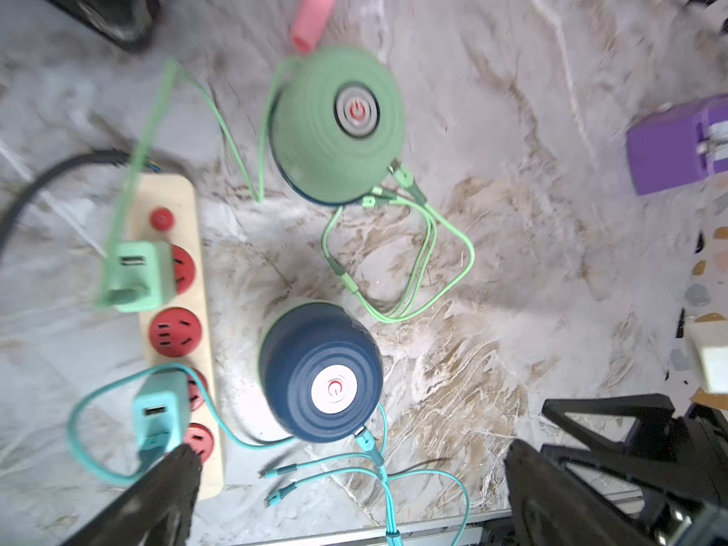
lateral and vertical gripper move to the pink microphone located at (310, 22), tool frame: left: 3 centimeters; up: 16 centimeters
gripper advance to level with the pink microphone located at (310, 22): 26 centimeters
